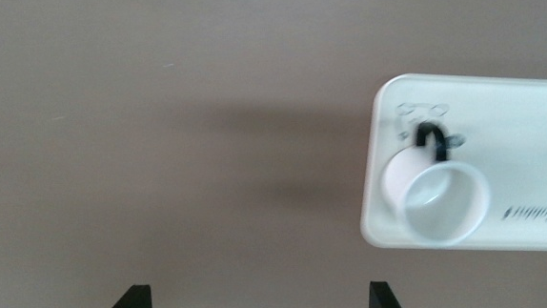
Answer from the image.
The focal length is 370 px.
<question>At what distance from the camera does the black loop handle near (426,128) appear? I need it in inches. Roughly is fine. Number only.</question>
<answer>17</answer>
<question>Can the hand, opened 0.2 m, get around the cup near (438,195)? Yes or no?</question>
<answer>yes</answer>
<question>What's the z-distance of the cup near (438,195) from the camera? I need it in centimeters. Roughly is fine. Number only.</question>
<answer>46</answer>
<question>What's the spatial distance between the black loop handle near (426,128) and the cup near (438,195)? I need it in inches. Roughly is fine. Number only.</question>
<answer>4</answer>
